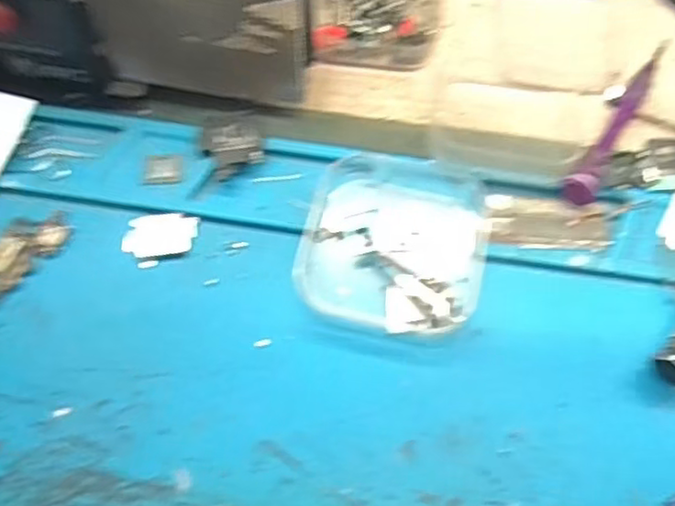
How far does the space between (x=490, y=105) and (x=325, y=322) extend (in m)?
0.127

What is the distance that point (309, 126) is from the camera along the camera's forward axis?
0.283 m

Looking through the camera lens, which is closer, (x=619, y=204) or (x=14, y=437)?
(x=14, y=437)

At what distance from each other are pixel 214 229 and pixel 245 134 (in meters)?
0.042

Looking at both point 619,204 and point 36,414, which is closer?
point 36,414

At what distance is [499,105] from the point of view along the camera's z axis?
0.292 meters

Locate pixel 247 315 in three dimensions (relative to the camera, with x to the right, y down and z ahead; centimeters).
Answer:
(-3.2, 2.2, 24.2)

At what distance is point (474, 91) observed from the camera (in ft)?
0.970

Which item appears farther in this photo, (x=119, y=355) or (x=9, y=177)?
(x=9, y=177)

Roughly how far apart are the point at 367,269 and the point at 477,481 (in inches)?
3.24

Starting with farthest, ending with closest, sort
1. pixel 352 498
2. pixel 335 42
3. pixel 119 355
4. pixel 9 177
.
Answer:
pixel 335 42, pixel 9 177, pixel 119 355, pixel 352 498

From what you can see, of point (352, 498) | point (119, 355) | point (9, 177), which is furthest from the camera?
point (9, 177)

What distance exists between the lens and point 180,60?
0.276 meters

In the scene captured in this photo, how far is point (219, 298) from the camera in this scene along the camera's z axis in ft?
0.807

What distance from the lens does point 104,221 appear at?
0.259m

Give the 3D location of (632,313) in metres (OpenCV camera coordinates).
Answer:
(0.109, 0.022, 0.237)

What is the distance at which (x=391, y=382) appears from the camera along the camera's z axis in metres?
0.229

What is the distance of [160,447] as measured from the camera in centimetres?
22.2

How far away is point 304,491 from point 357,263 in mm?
80

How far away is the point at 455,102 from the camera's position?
0.959 feet

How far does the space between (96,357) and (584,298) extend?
0.174 meters

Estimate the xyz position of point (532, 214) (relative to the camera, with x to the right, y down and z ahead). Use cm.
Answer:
(7.8, -1.6, 25.9)

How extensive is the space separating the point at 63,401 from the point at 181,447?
4.3 centimetres
